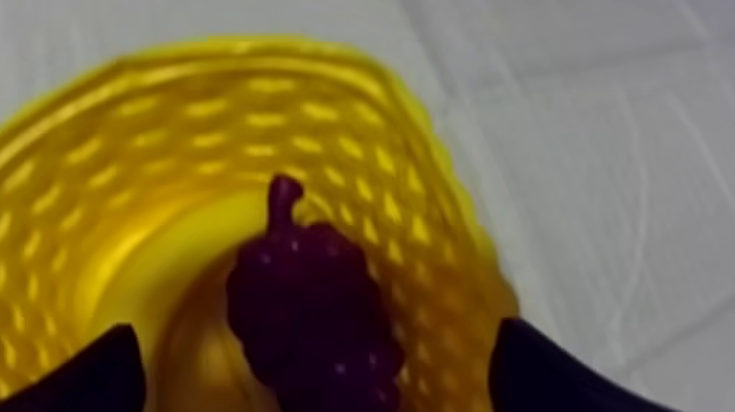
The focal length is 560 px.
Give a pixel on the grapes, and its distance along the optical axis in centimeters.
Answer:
[302, 296], 21.6 centimeters

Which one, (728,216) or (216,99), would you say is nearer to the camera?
(216,99)

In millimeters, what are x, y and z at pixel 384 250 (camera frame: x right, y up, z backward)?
(7, -18, -232)

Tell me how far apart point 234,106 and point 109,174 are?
0.060 meters

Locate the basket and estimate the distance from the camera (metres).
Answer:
[129,95], 0.187 metres

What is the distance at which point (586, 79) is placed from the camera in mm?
335

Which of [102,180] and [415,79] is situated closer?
[102,180]

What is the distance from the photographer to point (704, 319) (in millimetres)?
291

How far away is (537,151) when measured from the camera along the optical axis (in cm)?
31.0

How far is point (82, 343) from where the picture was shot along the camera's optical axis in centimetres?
21.3

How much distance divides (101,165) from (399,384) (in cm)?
15.6

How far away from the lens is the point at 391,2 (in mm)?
331

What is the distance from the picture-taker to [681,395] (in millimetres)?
273

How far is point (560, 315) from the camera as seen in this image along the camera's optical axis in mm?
280

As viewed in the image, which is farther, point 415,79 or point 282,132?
point 415,79

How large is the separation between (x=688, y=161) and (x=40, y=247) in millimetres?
372

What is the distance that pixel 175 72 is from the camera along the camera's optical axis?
18.8cm

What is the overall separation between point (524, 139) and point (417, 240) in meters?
0.128

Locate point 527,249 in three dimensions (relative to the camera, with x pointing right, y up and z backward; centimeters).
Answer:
(8.5, -2.3, -28.9)
